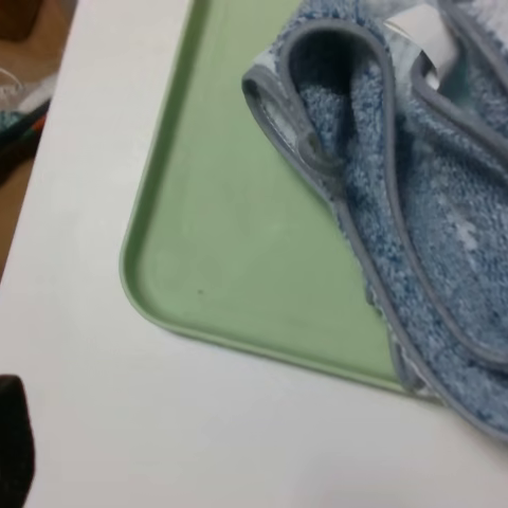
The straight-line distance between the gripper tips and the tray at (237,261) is 20.9 centimeters.
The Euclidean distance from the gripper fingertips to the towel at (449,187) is 16.1 centimeters.
